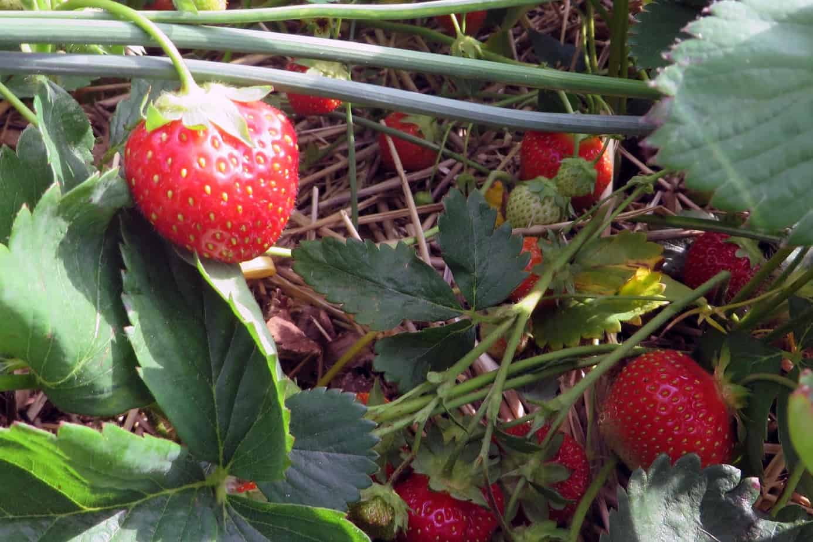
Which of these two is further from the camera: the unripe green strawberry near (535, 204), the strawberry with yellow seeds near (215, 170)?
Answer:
unripe green strawberry
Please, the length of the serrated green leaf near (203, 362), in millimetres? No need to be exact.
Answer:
62
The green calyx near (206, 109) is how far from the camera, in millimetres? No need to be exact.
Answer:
231
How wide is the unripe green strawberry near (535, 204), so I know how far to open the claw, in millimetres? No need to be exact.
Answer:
18
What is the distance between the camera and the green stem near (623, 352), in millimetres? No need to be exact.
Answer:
273
